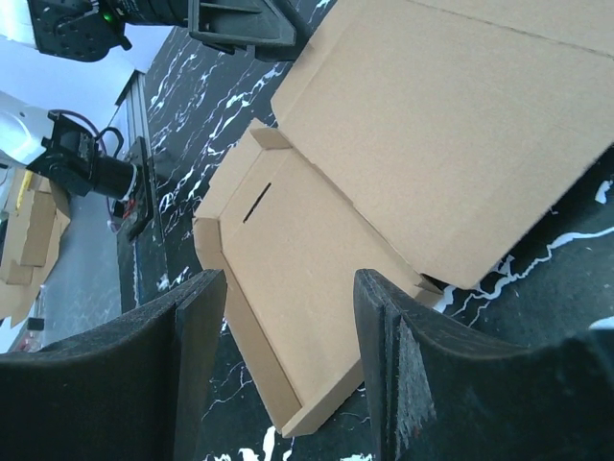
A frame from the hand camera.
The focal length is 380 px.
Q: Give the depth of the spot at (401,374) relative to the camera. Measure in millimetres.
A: Roughly 95 mm.
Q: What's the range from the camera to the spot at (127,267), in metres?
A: Roughly 0.562 m.
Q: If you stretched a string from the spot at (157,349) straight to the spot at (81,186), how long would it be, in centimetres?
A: Roughly 55.1 cm.
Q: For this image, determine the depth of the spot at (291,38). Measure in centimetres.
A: Roughly 29.5 cm.
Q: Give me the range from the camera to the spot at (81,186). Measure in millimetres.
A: Roughly 544 mm.
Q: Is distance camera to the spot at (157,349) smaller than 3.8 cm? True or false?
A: False.
